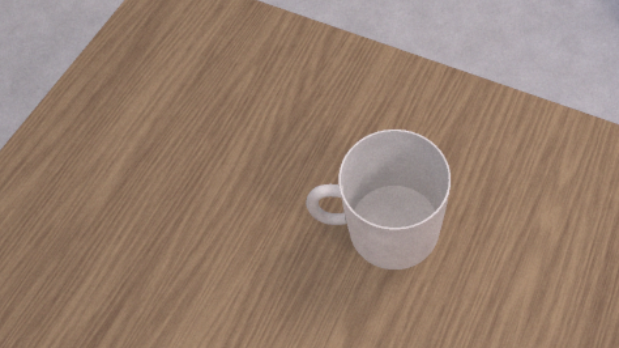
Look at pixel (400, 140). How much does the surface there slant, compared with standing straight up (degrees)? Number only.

0

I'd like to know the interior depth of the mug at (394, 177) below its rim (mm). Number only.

94

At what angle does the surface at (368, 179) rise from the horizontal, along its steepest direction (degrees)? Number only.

88

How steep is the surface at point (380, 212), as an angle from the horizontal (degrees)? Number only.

0

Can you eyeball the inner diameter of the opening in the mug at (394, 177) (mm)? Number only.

82

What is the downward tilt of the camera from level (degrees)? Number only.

62

